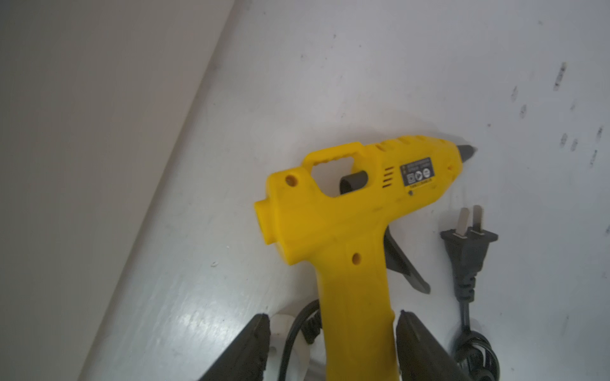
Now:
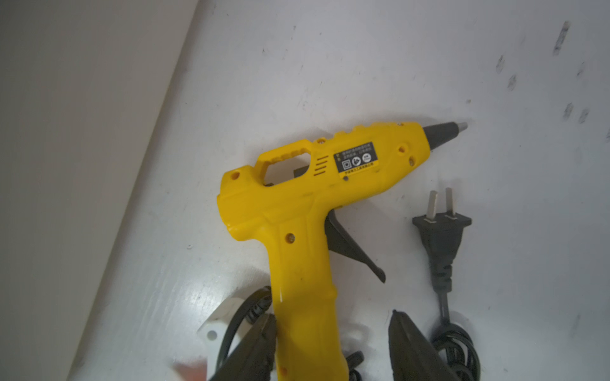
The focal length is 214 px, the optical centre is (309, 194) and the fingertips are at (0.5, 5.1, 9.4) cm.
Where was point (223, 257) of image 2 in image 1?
[252, 275]
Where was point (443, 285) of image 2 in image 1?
[467, 296]
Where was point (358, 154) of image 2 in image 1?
[420, 168]
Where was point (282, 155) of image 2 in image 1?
[333, 158]
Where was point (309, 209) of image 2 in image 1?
[376, 224]
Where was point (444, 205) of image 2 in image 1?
[471, 221]
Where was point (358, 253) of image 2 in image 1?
[409, 269]
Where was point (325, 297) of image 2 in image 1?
[387, 319]
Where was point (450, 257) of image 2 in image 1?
[475, 270]
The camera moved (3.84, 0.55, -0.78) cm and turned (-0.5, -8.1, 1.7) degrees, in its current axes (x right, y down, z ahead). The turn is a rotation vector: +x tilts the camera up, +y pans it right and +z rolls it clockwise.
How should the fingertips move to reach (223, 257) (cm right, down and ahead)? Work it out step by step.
Match in image 1: (252, 275)
Lens distortion: small
With the camera's turn undone = (252, 275) rotated by (0.5, 8.1, -1.7) degrees = (286, 272)
Parallax in x = 286 - 223 = 63 px
Pixels from centre = 286 - 309 = -23 px
Depth = (focal length · move right - pixels from centre · move ahead) / parallax = (214 · 3.84 - (-23) · (-0.78)) / 63 = (821.76 - 17.94) / 63 = 803.82 / 63 = 12.8 cm
Right of the camera ≈ -5.2 cm
Down from the camera ≈ 3.5 cm
Offset = (right, down, depth) - fingertips = (-5.2, 3.5, 12.8) - (0.5, 5.1, 9.4) = (-5.7, -1.6, 3.4) cm
Would the fingertips close on that exact spot? no
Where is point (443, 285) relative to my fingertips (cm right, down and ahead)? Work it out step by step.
Match in image 1: (467, 296)
Lens distortion: small
With the camera's turn undone = (467, 296) rotated by (0.5, 8.1, -1.7) degrees = (522, 301)
Parallax in x = 522 - 443 = 79 px
Pixels from centre = 522 - 309 = 213 px
Depth = (focal length · move right - pixels from centre · move ahead) / parallax = (214 · 3.84 - 213 · (-0.78)) / 79 = (821.76 - (-166.14)) / 79 = 987.9 / 79 = 12.5 cm
Right of the camera ≈ 7.8 cm
Down from the camera ≈ 5.0 cm
Offset = (right, down, depth) - fingertips = (7.8, 5.0, 12.5) - (0.5, 5.1, 9.4) = (7.3, -0.1, 3.1) cm
Would the fingertips close on that exact spot? no
